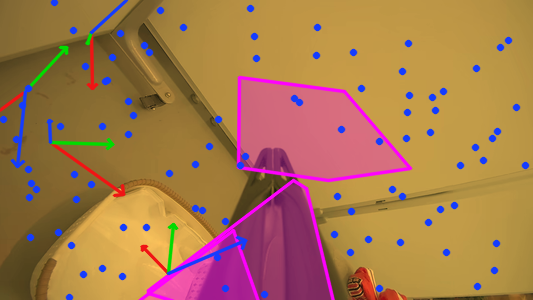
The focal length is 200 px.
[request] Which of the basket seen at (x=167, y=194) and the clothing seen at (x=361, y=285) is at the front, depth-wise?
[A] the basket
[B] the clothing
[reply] A
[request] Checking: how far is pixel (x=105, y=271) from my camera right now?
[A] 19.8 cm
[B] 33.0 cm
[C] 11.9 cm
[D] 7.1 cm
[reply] B
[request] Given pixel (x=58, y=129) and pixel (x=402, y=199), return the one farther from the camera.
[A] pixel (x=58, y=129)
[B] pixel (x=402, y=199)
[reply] B
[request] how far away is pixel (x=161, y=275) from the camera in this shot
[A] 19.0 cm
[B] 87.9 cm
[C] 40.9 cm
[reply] C
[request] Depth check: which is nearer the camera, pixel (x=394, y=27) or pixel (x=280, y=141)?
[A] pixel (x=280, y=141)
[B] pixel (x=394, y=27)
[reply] B
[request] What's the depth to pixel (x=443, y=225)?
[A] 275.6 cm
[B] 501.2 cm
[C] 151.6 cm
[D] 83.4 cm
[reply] D
